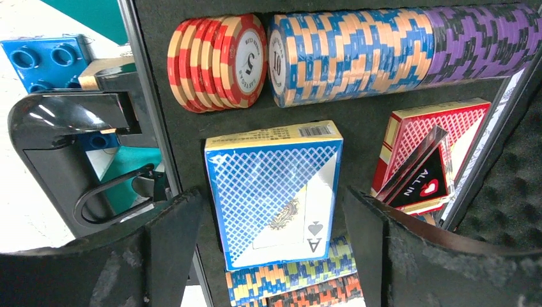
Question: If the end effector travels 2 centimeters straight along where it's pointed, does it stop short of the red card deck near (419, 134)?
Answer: yes

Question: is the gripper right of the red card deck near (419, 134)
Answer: no

